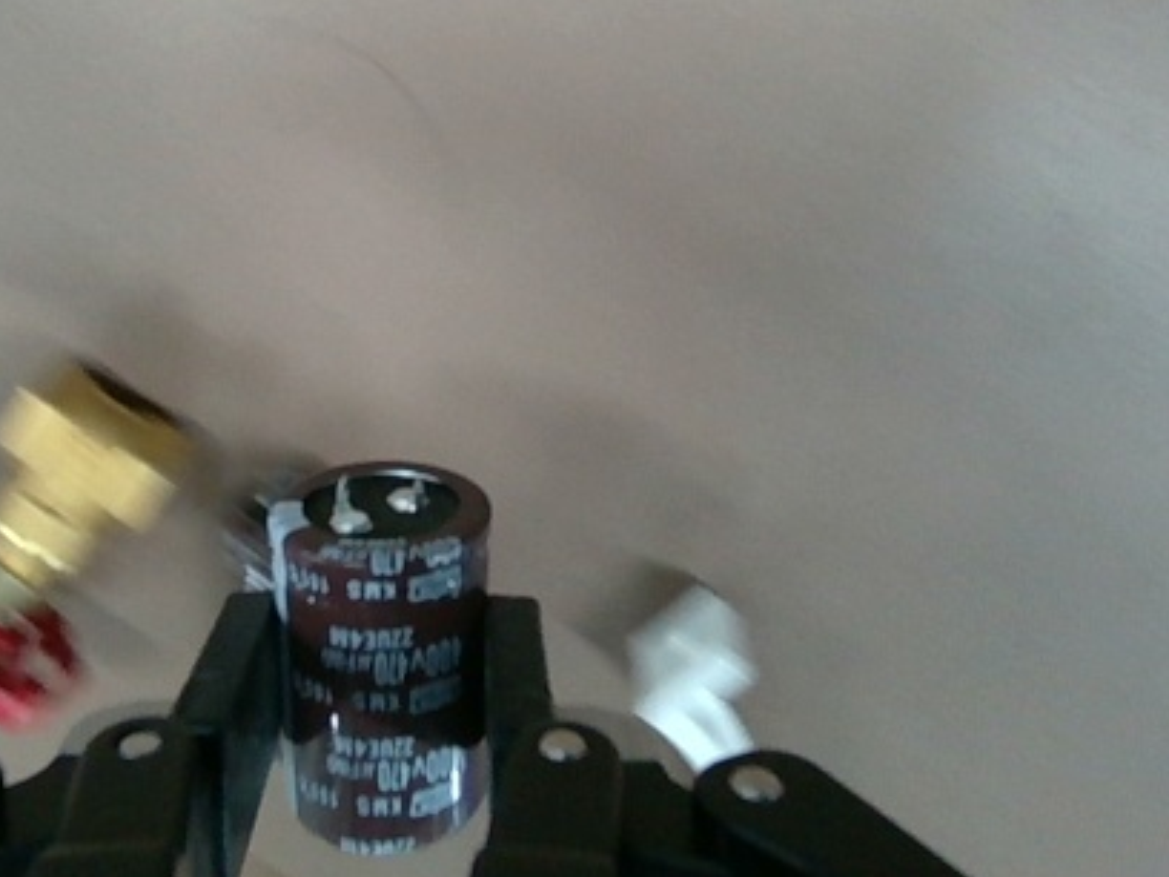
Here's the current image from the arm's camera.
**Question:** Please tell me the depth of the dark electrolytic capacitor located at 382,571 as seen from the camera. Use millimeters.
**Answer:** 140mm

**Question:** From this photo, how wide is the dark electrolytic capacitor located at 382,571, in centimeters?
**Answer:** 2.7cm

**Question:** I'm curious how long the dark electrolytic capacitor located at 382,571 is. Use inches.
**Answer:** 2.0in

